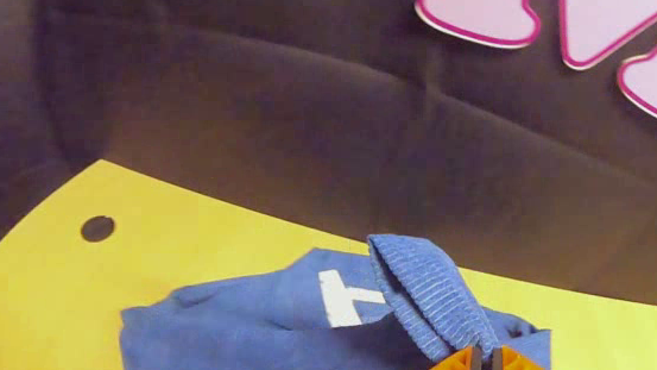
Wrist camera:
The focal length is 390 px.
Of the ribbed blue sleeve cuff at (430, 296) and point (479, 148), the one in front from the camera's view is the ribbed blue sleeve cuff at (430, 296).
The Euclidean distance from point (311, 163) to the ribbed blue sleeve cuff at (430, 296) measures 12.0 in.
Measured point to point, point (428, 204) and point (633, 319) are 14.5 in apart.
Point (613, 298) has a depth from the camera of 16.5 in.
The straight-line distance between point (618, 76) and point (479, 148) is 6.5 in.
